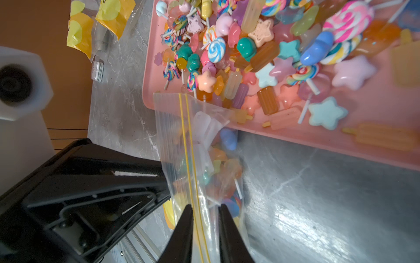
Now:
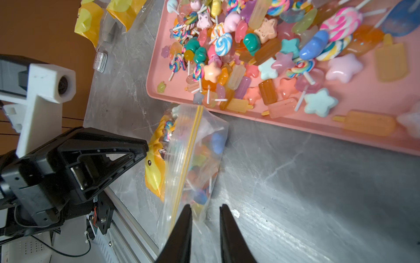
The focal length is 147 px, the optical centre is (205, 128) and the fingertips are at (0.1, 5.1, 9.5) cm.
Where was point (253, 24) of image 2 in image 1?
[246, 27]
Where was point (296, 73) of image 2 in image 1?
[298, 80]
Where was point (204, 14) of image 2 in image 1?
[194, 18]
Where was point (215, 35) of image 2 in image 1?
[207, 39]
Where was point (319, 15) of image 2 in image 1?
[321, 13]
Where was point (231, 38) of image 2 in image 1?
[224, 43]
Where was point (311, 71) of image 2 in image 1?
[315, 77]
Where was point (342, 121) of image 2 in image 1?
[354, 134]
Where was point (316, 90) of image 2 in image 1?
[321, 100]
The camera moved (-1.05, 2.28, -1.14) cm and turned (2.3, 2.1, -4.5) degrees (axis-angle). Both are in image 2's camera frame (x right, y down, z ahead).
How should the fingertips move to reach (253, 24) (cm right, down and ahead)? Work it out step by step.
Same point in image 1: (246, 27)
Lens distortion: small, but non-square pixels can throw off triangulation
Depth ≈ 16.0 cm
Right of the camera ≈ 5.2 cm
Down from the camera ≈ -10.5 cm
From the fingertips = (right, down, depth) - fingertips = (5.2, -10.5, 16.0) - (0.1, 5.1, 9.5) = (5.1, -15.6, 6.5) cm
Is that point where the fingertips would close? no
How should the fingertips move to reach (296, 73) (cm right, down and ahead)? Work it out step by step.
Same point in image 1: (298, 80)
Lens distortion: small
With the camera's turn undone = (298, 80) rotated by (-2.3, -2.1, 4.5) degrees = (293, 94)
Disparity in y = 94 - 73 = 21 px
Pixels from centre = 94 - 128 = -34 px
Depth = (focal length × move down - pixels from centre × move ahead) / disparity = (147 × 2.28 - (-34) × (-1.14)) / 21 = (335.16 - 38.76) / 21 = 296.4 / 21 = 14.1 cm
Right of the camera ≈ 8.8 cm
Down from the camera ≈ -4.9 cm
From the fingertips = (right, down, depth) - fingertips = (8.8, -4.9, 14.1) - (0.1, 5.1, 9.5) = (8.7, -10.0, 4.6) cm
Is that point where the fingertips would close? no
